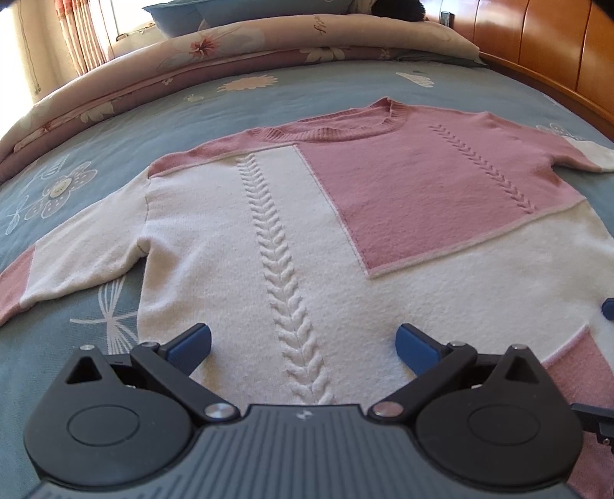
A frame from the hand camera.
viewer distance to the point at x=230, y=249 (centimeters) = 20.2
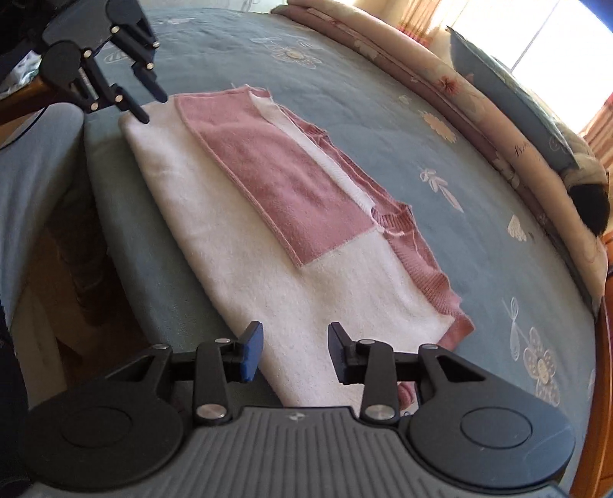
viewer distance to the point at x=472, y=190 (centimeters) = 55.8
